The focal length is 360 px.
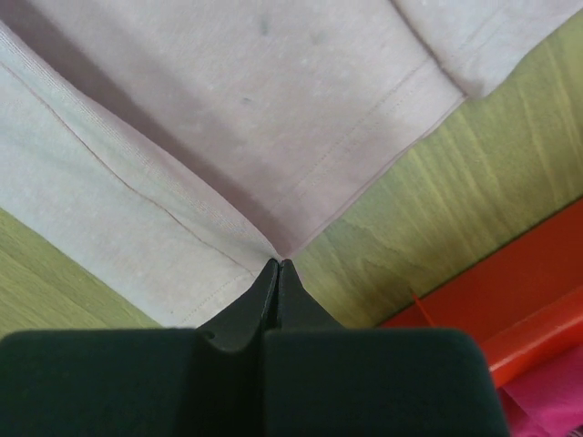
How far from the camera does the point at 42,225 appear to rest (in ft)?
0.60

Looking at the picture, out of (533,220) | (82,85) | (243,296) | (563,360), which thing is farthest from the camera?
(533,220)

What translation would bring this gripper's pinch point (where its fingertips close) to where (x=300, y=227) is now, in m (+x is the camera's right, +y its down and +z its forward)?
(0.009, -0.016, 0.049)

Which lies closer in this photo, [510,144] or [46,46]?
[46,46]

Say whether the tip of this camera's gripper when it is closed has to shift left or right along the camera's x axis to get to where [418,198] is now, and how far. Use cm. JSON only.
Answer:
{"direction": "right", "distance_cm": 7.5}

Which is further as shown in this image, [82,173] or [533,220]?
[533,220]

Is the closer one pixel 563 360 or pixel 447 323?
pixel 563 360

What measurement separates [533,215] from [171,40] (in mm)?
215

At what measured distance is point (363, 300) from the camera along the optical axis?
22.3cm

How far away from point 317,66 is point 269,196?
6.8 cm

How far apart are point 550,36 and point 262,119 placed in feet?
0.47

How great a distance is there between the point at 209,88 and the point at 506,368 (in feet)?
0.58

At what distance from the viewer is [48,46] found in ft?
0.50

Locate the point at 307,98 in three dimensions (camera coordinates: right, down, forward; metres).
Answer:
(0.006, -0.058, 0.171)

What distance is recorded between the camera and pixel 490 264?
20.7cm

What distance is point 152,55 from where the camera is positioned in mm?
158

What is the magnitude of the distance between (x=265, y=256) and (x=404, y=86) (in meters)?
0.11

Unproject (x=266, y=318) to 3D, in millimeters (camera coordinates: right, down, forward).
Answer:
(-7, 25, 90)

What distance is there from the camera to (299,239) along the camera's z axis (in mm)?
201

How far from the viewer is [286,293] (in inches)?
4.14

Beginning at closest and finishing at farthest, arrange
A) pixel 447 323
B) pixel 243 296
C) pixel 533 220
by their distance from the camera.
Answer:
pixel 243 296, pixel 447 323, pixel 533 220

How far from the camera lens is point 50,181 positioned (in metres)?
0.17

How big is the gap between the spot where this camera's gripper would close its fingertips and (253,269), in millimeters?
47

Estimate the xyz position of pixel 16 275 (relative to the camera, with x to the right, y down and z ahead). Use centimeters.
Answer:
(-15.5, 3.1, 19.7)

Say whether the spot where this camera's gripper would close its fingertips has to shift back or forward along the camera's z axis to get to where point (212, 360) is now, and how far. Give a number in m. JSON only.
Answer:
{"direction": "back", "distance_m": 0.106}

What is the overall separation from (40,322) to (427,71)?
25.6 cm

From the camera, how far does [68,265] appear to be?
7.76 inches
